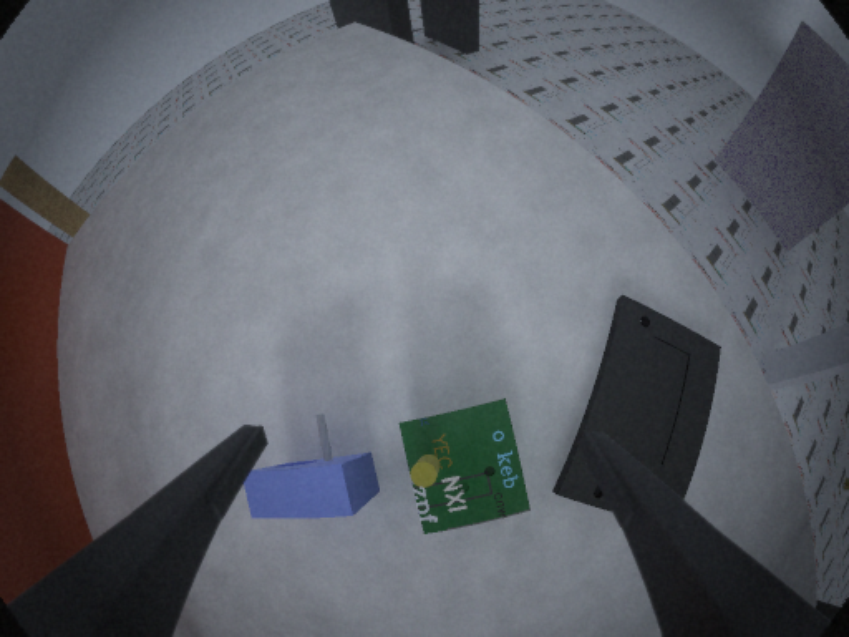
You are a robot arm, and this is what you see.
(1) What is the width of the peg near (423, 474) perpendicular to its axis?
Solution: 17 millimeters
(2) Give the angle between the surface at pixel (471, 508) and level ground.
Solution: 0 deg
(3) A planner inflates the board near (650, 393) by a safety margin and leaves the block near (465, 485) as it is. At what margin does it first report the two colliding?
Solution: 36 millimeters
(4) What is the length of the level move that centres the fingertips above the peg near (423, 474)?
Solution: 29 millimeters
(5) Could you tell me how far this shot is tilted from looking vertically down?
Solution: 18 deg
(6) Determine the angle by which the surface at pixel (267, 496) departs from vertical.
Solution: 90 deg
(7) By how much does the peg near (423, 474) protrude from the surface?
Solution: 39 millimeters
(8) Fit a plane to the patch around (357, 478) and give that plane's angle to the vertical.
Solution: 0 deg
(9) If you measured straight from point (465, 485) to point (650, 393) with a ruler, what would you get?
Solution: 210 millimeters
